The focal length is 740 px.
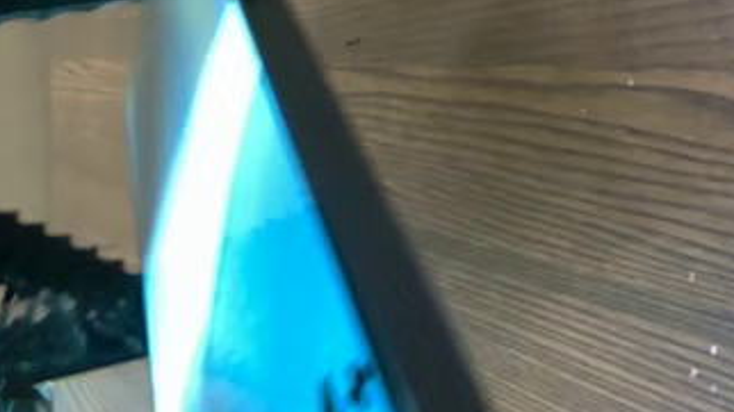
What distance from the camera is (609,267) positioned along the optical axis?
10.78 inches

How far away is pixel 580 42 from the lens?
0.898 ft

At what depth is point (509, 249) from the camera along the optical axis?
1.003ft

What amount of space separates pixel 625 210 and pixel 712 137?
0.037 m

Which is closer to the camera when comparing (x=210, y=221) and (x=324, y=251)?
(x=324, y=251)

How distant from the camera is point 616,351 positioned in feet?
0.901

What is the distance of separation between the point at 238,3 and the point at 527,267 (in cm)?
22.4

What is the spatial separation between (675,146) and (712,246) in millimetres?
33

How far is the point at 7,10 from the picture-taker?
81 mm

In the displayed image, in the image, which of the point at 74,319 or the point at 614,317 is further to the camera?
the point at 614,317

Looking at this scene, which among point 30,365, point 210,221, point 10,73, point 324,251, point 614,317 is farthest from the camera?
point 10,73

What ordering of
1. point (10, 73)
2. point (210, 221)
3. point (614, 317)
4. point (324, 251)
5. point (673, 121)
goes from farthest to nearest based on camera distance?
1. point (10, 73)
2. point (614, 317)
3. point (673, 121)
4. point (210, 221)
5. point (324, 251)

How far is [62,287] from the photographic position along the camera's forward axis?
144 millimetres

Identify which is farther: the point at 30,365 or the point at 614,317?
the point at 614,317

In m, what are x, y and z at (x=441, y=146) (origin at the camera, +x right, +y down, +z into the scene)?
(0.030, -0.026, 0.328)

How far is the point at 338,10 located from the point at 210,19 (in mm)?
274

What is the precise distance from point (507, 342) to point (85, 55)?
1.698 feet

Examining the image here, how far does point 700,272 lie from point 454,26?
0.440 feet

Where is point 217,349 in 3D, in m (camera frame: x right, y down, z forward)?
(-0.020, 0.019, 0.095)

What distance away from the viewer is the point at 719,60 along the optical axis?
0.788 feet

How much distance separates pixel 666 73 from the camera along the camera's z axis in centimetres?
25.2

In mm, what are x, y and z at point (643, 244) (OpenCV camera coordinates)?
(90, 12, 264)

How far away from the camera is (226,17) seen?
0.100 metres
